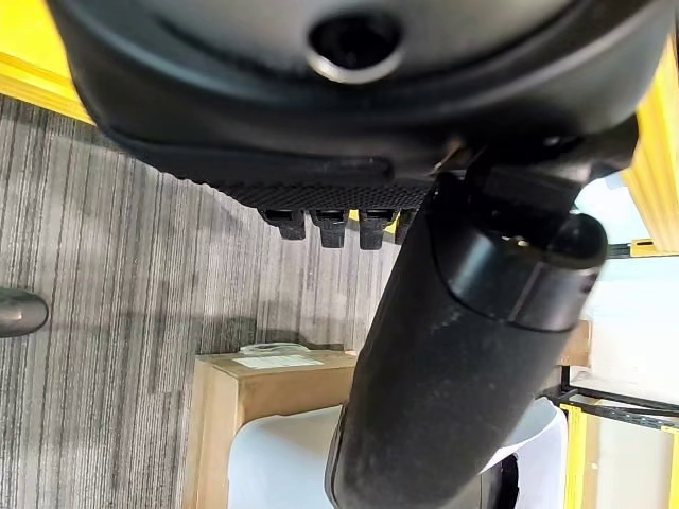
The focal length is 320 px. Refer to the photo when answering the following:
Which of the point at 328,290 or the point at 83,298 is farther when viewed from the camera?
the point at 328,290

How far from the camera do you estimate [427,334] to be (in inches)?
2.60

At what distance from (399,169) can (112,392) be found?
23.33 inches

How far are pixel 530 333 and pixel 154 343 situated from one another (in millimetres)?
583

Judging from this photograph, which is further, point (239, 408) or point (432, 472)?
point (239, 408)

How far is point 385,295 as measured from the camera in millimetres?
78

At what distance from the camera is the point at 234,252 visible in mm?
597

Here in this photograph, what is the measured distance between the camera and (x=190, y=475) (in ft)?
1.734

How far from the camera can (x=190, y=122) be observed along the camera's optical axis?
0.171ft

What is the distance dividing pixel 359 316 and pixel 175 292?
416 mm

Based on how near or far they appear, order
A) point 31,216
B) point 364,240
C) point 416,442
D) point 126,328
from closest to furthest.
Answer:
1. point 416,442
2. point 364,240
3. point 31,216
4. point 126,328

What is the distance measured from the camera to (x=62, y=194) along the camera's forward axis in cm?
44.5

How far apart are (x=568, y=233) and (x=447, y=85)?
0.038 meters

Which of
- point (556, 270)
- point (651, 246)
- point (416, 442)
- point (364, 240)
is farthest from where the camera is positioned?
point (651, 246)

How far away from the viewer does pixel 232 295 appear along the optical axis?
595mm

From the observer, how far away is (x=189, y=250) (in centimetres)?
54.8

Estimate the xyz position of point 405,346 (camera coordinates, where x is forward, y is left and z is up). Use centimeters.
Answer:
(7.1, -1.1, -1.8)

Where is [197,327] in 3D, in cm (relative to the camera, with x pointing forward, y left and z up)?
(55.5, 26.9, -10.4)

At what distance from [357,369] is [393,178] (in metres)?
0.052

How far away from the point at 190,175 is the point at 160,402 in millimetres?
577

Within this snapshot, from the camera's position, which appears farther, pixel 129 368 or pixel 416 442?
pixel 129 368

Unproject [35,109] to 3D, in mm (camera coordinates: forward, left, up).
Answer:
(425, 426, 211)

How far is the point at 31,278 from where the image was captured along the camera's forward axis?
1.394ft
